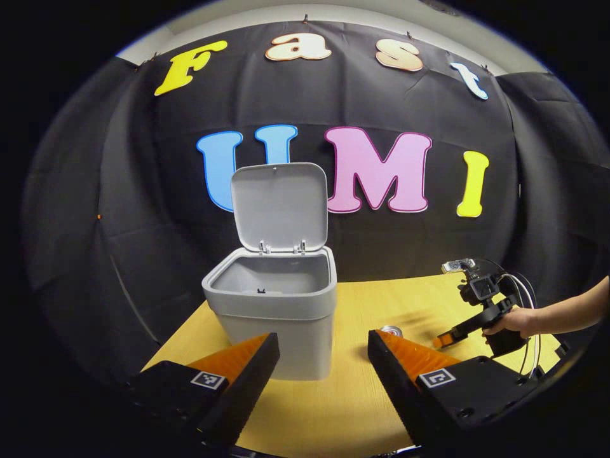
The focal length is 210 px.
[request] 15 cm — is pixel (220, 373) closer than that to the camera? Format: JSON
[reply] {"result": true}
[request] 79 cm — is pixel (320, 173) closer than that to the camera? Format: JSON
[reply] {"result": true}
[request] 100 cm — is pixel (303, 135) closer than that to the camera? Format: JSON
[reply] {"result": true}
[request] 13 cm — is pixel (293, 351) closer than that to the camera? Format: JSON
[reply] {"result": false}
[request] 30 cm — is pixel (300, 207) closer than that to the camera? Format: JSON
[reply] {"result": false}
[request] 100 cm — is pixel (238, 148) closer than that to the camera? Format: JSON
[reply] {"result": true}
